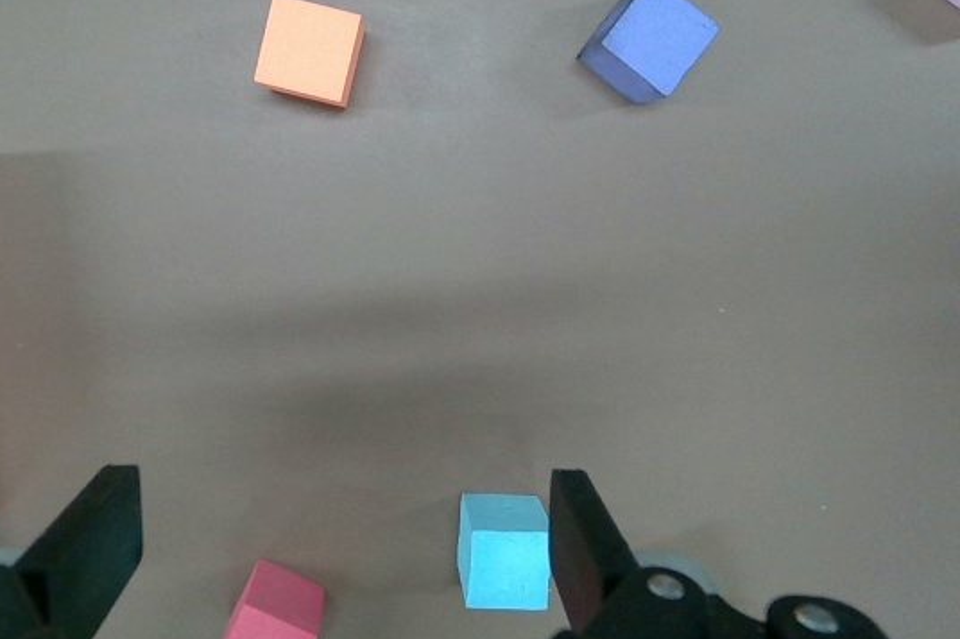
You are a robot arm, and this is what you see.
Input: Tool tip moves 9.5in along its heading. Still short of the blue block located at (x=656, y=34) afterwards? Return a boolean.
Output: true
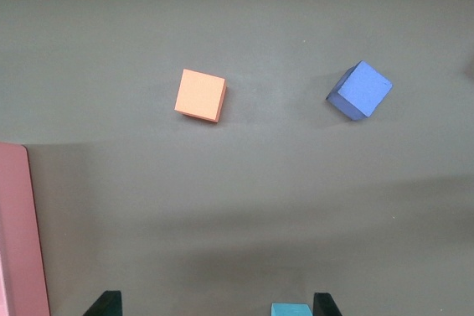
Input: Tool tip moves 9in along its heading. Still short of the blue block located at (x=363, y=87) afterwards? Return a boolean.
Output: true
